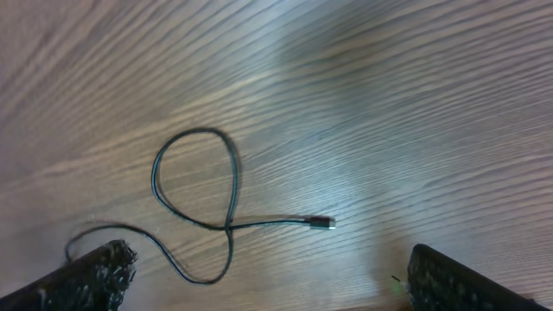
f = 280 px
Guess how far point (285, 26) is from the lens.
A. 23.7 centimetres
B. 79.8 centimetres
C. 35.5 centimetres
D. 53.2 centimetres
A
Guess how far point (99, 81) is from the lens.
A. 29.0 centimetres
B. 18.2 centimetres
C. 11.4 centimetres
A
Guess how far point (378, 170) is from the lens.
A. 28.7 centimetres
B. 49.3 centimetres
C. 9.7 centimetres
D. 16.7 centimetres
A
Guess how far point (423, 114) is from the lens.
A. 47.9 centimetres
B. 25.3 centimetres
B
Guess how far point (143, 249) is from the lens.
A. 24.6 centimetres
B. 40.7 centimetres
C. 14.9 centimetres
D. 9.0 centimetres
B
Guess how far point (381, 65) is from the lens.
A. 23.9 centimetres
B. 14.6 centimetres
A
